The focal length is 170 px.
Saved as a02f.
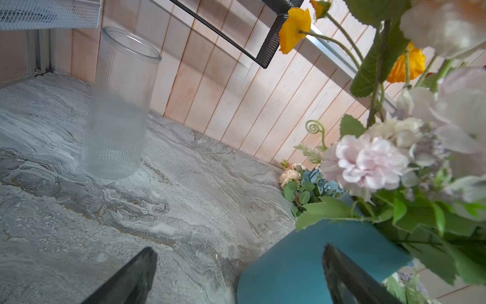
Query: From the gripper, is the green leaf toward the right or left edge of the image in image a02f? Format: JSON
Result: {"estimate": "right"}
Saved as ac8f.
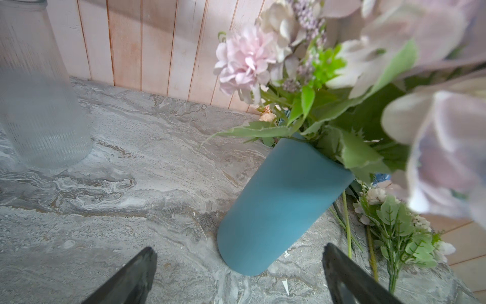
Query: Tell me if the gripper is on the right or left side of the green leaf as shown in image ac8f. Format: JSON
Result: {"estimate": "left"}
